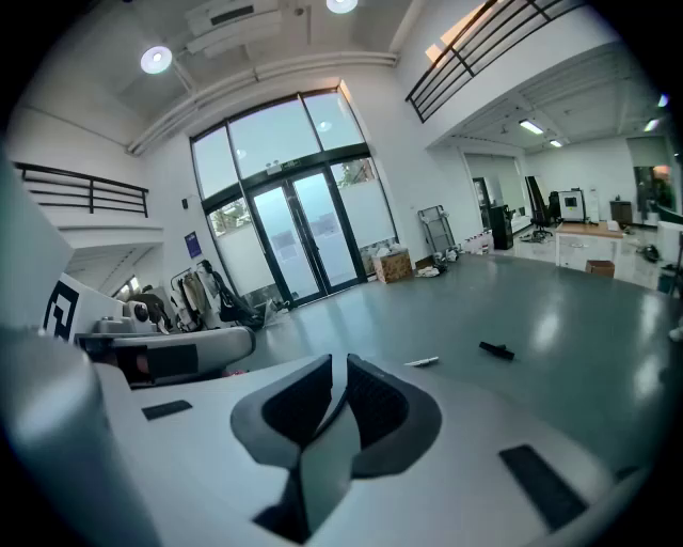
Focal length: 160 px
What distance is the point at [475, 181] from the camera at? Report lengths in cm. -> 306.1 cm or so.
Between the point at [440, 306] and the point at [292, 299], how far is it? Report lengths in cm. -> It comes to 253.0 cm.
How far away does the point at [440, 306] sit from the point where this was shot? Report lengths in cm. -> It's about 160.1 cm away.
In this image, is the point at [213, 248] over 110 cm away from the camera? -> Yes.
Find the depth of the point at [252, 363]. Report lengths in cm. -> Around 169.9 cm.
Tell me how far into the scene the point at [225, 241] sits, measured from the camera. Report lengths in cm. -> Its depth is about 273.1 cm.
